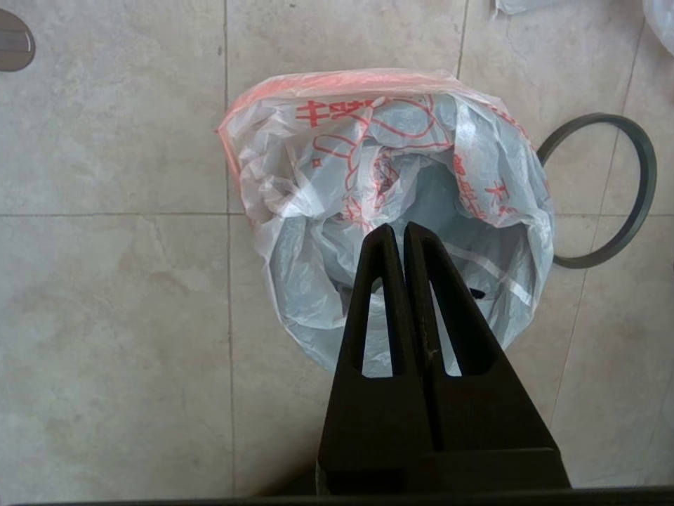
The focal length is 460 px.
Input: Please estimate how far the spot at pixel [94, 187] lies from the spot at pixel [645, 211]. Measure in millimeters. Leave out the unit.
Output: 850
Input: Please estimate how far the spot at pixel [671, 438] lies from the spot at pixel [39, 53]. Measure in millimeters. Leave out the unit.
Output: 1349
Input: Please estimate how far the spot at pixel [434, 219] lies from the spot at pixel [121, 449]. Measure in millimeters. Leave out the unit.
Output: 555
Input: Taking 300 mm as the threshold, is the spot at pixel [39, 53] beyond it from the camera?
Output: Yes
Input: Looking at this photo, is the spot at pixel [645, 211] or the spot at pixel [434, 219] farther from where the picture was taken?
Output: spot at pixel [645, 211]
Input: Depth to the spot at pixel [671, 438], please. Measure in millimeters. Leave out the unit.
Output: 982
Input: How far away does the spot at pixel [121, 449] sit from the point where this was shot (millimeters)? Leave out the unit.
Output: 667
